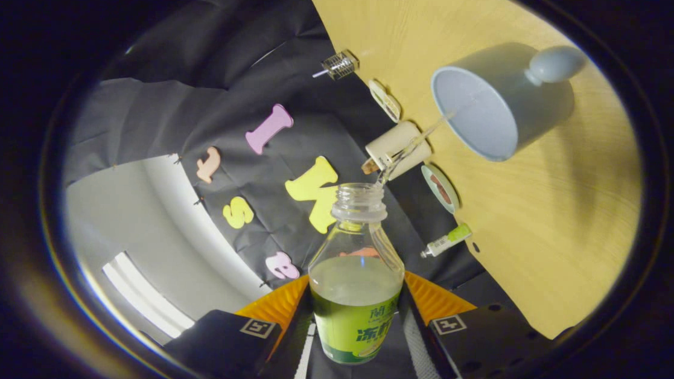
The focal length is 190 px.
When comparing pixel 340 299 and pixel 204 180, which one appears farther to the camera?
pixel 204 180

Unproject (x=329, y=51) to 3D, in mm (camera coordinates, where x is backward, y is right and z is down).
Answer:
(-694, -61, -752)

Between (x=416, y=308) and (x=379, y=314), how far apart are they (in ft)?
0.091

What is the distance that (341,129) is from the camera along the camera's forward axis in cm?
80.5

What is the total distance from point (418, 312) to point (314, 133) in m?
0.865

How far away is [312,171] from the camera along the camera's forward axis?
2.985 feet

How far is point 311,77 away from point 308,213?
30.48 inches

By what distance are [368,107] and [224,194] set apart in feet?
3.396

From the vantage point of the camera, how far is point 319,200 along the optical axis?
0.947m

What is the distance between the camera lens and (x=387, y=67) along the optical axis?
396 mm

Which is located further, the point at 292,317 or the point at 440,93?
the point at 440,93

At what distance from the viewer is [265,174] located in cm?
98.1

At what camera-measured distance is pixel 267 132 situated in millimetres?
911

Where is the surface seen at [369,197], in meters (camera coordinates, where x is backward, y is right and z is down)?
(-0.105, 0.018, 0.005)

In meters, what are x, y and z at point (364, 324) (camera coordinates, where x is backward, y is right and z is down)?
(-0.093, 0.014, 0.099)

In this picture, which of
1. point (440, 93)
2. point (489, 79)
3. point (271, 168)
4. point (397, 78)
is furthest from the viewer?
point (271, 168)

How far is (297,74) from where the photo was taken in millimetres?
770

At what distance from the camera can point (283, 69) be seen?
775 millimetres

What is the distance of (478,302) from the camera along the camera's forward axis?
564 mm

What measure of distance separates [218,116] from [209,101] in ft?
0.462

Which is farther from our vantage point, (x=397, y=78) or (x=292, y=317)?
(x=397, y=78)

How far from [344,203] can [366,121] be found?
748mm

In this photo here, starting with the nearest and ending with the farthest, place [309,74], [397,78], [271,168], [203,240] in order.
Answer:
1. [397,78]
2. [309,74]
3. [271,168]
4. [203,240]
